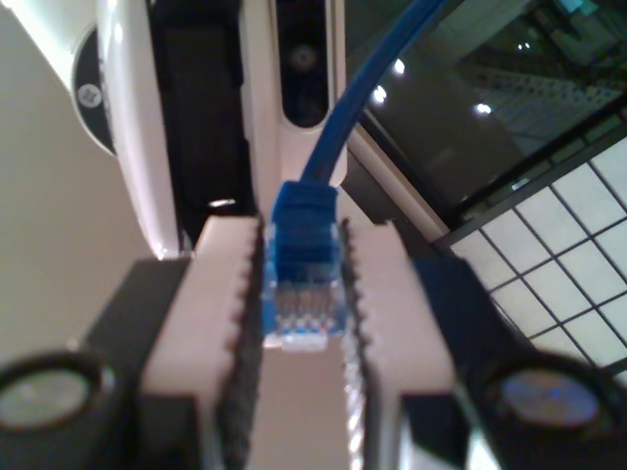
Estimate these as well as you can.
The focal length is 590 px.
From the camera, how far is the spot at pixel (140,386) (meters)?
about 0.067 m
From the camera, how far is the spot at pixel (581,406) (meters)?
about 0.062 m
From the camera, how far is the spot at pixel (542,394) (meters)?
about 0.065 m
